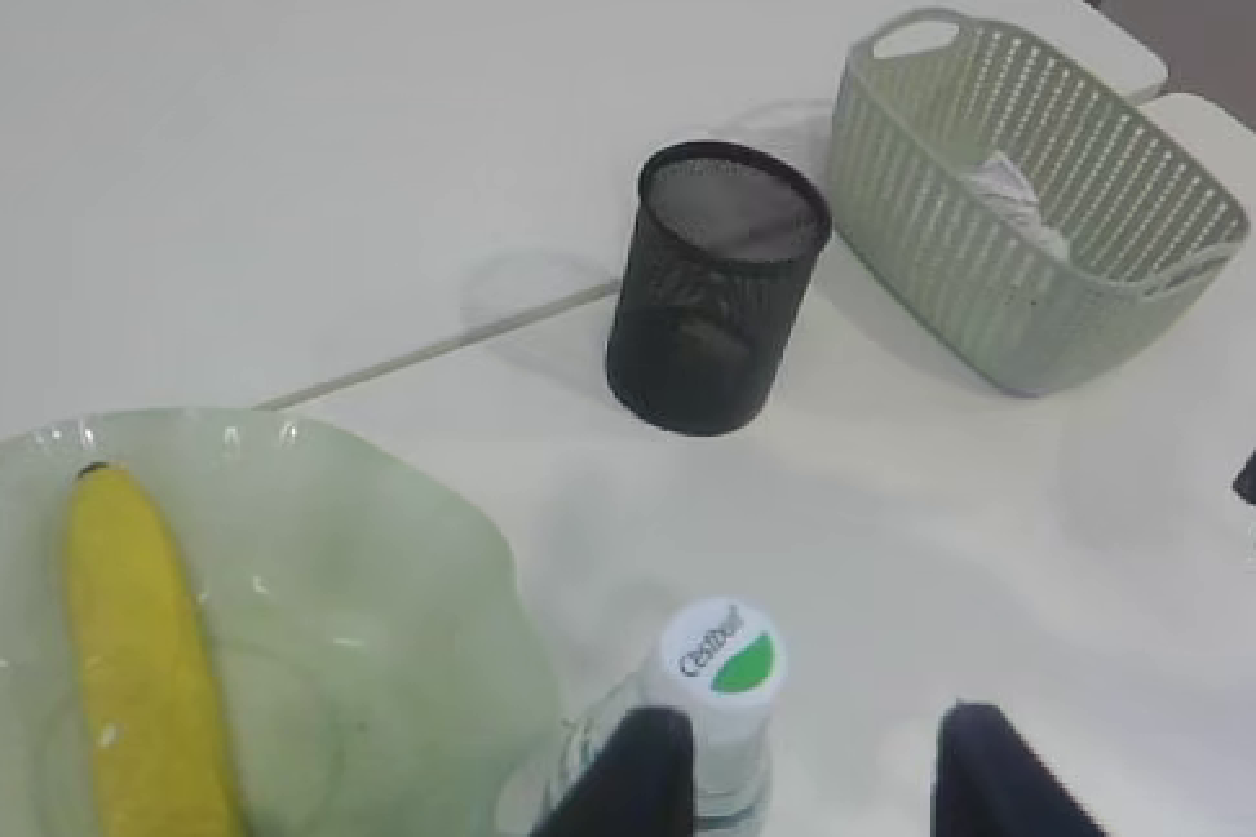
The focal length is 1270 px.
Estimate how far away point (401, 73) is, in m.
0.703
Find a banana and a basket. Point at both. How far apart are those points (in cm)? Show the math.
Banana: at (161, 765), depth: about 37.7 cm
Basket: at (1040, 324), depth: about 62.1 cm
Difference across the image: about 34.5 cm
Depth difference = 62.1 - 37.7 = 24.4 cm
Straight-line distance = sqrt(difference across the image^2 + depth difference^2) = sqrt(34.5^2 + 24.4^2) = 42.3 cm
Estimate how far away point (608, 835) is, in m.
0.092
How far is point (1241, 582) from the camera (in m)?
0.617
